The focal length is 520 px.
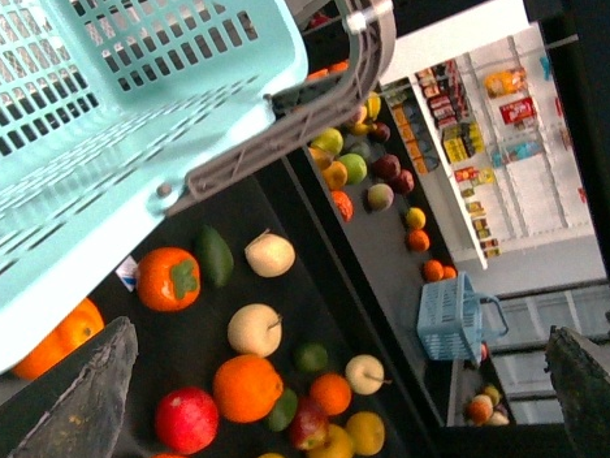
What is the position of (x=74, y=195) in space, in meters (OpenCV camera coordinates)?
(-0.122, -0.018, 0.270)

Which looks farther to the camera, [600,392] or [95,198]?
[95,198]

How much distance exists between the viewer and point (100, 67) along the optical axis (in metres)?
0.47

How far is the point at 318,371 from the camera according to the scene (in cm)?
103.5

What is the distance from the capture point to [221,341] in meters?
0.80

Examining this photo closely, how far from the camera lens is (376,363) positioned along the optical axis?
1.13 m

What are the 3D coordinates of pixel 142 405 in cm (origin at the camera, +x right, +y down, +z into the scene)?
(-20.1, 21.8, 63.3)

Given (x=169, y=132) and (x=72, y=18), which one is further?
(x=72, y=18)

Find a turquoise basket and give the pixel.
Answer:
(47, 108)

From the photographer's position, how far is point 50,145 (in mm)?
414

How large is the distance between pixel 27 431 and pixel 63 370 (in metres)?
0.01

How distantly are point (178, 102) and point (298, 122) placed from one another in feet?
0.77

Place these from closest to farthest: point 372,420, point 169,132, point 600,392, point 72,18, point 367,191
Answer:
point 600,392 < point 169,132 < point 72,18 < point 372,420 < point 367,191

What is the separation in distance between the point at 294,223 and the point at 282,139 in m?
0.80

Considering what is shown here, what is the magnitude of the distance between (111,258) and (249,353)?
611mm

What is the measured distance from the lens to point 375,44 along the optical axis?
0.773ft

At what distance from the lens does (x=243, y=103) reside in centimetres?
33.6

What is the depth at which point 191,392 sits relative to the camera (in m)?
0.64
